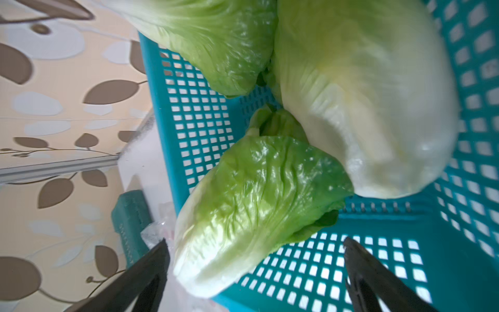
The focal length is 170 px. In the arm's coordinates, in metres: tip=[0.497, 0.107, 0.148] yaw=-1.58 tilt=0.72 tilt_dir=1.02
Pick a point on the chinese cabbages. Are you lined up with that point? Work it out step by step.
Chinese cabbages: at (257, 200)
Spot straight below the gripper: (274, 234)
Offset right in the image ≈ -0.009 m
Offset up in the image ≈ 0.021 m
Image right, in the arm's axes = (cos(yaw), sin(yaw)) = (cos(-1.58), sin(-1.58)) = (-0.009, -1.000)
Image up, in the arm's axes = (-sin(yaw), cos(yaw)) = (1.000, -0.009)
Move = offset right × image right + offset up × image up = -0.009 × (-0.009, -1.000) + 0.021 × (1.000, -0.009) = (0.021, 0.009) m
Target = tip + move = (0.497, 0.107) + (0.021, 0.009) = (0.518, 0.116) m
Distance to move = √(0.021² + 0.009²) = 0.023 m
Lined up (within 0.02 m)? 0.023 ≥ 0.02, so no
